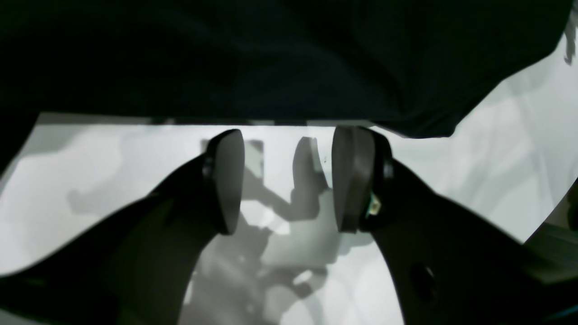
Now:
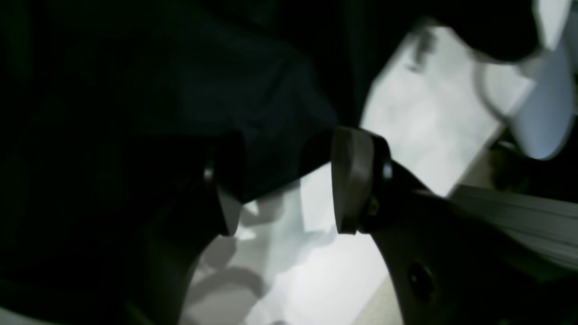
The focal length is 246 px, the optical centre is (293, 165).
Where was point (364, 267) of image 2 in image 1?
hidden
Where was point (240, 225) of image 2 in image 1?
[308, 238]
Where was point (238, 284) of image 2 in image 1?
[301, 293]
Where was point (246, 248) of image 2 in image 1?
[312, 261]
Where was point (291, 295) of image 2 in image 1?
[348, 312]
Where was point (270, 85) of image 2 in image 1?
[349, 113]
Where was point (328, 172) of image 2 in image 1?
hidden
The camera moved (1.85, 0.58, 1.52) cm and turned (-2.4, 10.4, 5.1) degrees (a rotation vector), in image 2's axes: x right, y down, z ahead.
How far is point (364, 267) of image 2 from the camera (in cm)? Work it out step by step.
In image 1: hidden, so can't triangulate
Depth ≈ 20.9 cm
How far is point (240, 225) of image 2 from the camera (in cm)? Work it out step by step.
In image 1: (308, 238)
Lens distortion: small
With the camera's turn undone = (308, 238) rotated by (2.4, -10.4, -5.1) degrees = (269, 227)
Disparity in x = 269 − 240 = 29 px
Pixels from centre = 269 − 293 = -24 px
Depth = (focal length × move right − pixels from centre × move ahead) ÷ disparity = (246 × 1.85 − (-24) × 1.52) ÷ 29 = (455.1 − (-36.48)) ÷ 29 = 491.58 ÷ 29 = 17.0 cm
